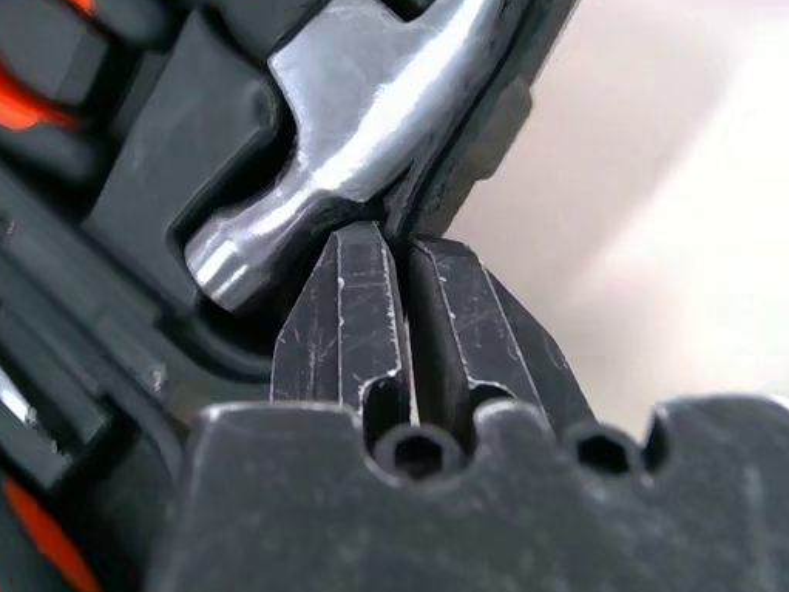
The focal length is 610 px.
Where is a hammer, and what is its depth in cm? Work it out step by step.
Location: (374, 95)
Edges: (306, 23), (428, 140)
Span in pixels = √((428 − 306)² + (140 − 23)²) = 169 px
Real span ≈ 3.1 cm
Distance = focal length × real span ÷ span in pixels = 610 × 3.1 ÷ 169 = 11.2 cm
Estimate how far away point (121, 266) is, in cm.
14.1
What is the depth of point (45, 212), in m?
0.148
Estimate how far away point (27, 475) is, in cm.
13.5
